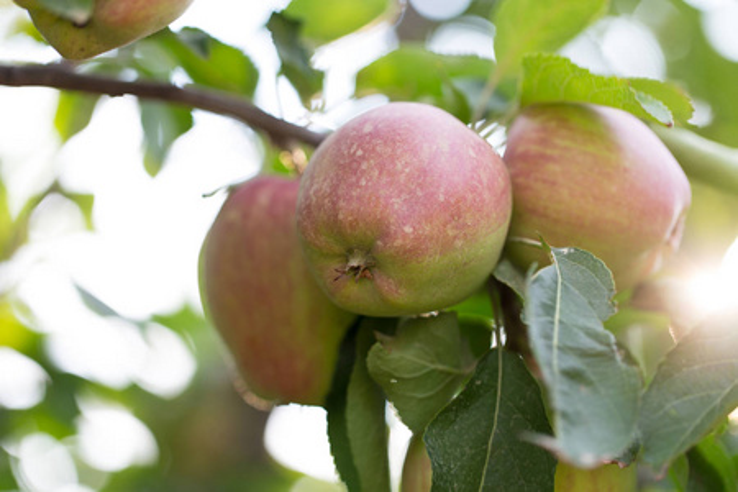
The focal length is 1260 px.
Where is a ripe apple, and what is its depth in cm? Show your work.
Location: (269, 296)
Opposite edges: (240, 186), (299, 402)
Size in the image = sqrt((299 - 240)^2 + (402 - 186)^2) = 224 px
Real size: about 8.5 cm
Depth = focal length * real size / size in the image = 1260 * 8.5 / 224 = 47.8 cm
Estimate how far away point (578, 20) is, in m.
0.481
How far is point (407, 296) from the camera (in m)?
0.392
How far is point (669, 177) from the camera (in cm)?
42.5
